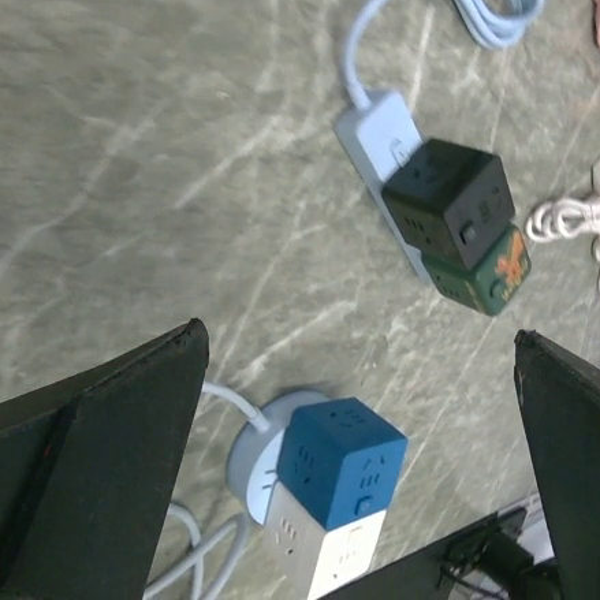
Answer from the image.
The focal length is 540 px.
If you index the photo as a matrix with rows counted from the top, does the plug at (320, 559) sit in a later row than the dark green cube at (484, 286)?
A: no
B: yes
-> B
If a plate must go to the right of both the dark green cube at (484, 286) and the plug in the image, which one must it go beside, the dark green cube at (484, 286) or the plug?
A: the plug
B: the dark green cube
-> B
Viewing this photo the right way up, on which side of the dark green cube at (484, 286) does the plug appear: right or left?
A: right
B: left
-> B
